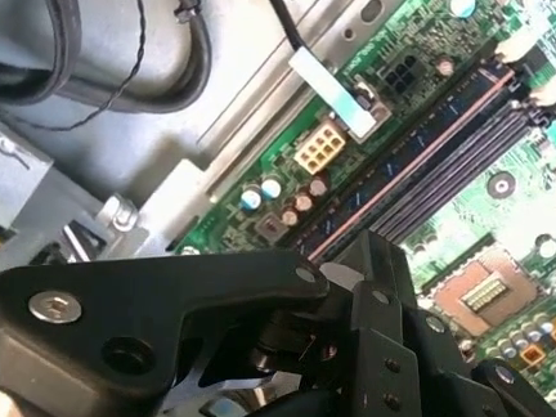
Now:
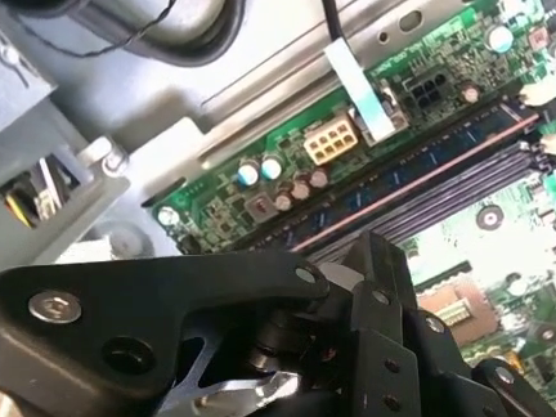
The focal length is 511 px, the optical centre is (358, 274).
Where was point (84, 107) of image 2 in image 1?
[94, 171]
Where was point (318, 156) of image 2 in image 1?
[311, 165]
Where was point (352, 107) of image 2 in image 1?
[331, 110]
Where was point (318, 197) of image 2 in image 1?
[323, 205]
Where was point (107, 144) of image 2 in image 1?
[116, 202]
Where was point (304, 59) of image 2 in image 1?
[279, 76]
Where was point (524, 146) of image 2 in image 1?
[516, 104]
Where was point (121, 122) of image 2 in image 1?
[129, 178]
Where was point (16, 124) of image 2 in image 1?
[33, 203]
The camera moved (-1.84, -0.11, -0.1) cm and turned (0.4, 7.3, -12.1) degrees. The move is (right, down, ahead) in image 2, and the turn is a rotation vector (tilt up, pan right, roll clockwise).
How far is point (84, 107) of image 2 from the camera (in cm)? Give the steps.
Match in image 1: (94, 171)
Lens distortion: small
Corrected for the turn = (94, 171) rotated by (-0.4, -7.3, 12.1) degrees = (37, 103)
Disparity in x = 37 − 84 = -47 px
Pixels from centre = 37 − 358 = -321 px
Depth = (focal length × move right − pixels from centre × move ahead) / disparity = (511 × (-1.84) − (-321) × (-0.1)) / (-47) = (-940.24 − 32.1) / (-47) = -972.34 / (-47) = 20.7 cm
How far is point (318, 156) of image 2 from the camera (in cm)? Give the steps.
Match in image 1: (311, 165)
Lens distortion: small
Corrected for the turn = (311, 165) rotated by (-0.4, -7.3, 12.1) degrees = (269, 152)
Disparity in x = 269 − 318 = -49 px
Pixels from centre = 269 − 358 = -89 px
Depth = (focal length × move right − pixels from centre × move ahead) / disparity = (511 × (-1.84) − (-89) × (-0.1)) / (-49) = (-940.24 − 8.9) / (-49) = -949.14 / (-49) = 19.4 cm
